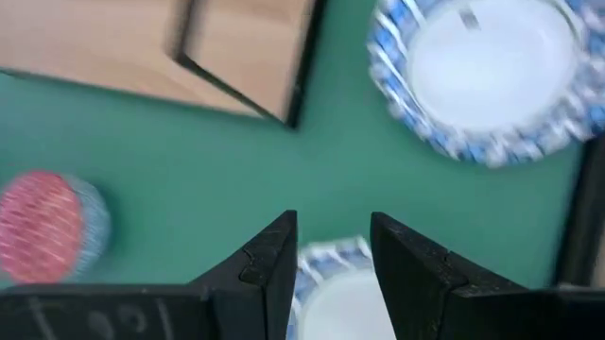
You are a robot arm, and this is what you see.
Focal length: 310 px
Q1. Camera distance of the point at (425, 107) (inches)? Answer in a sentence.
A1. The point at (425, 107) has a depth from the camera of 10.8 inches.

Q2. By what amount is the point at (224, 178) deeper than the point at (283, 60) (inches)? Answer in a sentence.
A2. The range offset of the point at (224, 178) beyond the point at (283, 60) is 2.3 inches.

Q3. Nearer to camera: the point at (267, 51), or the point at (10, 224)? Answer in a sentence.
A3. Looking at the point at (267, 51) and the point at (10, 224), what sits nearer the lens is the point at (267, 51).

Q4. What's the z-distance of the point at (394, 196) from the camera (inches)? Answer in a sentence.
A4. From the viewpoint of this photo, the point at (394, 196) is 11.2 inches away.

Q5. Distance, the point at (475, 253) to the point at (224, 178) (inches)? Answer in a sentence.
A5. A straight line from the point at (475, 253) to the point at (224, 178) would be 9.8 inches long.

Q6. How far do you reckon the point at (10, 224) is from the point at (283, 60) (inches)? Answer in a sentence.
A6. A string stretched from the point at (10, 224) to the point at (283, 60) would measure 14.1 inches.

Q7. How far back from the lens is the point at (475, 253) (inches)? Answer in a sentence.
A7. The camera is separated from the point at (475, 253) by 10.5 inches.

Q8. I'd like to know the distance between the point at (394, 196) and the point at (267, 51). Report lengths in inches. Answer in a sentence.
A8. The distance of the point at (394, 196) from the point at (267, 51) is about 6.9 inches.

